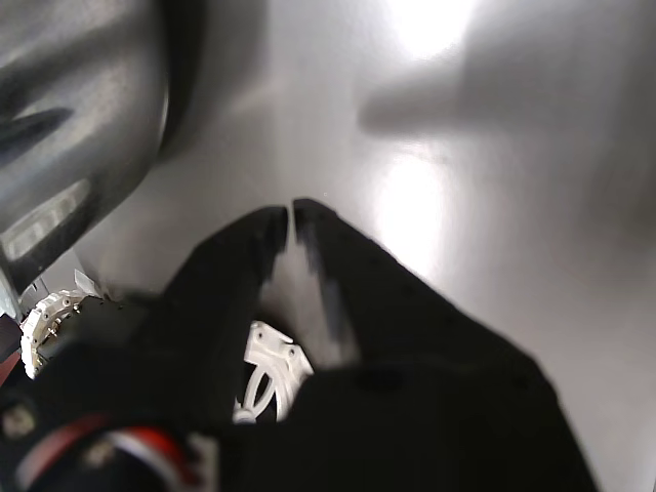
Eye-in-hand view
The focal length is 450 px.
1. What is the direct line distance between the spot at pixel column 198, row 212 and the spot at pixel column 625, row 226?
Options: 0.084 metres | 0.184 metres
0.184 metres
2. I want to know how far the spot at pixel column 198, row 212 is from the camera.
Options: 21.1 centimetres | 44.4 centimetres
21.1 centimetres
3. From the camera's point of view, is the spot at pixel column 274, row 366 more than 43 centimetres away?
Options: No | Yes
No
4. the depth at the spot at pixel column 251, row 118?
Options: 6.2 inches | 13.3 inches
6.2 inches
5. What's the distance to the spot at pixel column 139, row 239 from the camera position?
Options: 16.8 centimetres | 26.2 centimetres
26.2 centimetres
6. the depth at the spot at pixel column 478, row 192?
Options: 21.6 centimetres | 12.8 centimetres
12.8 centimetres
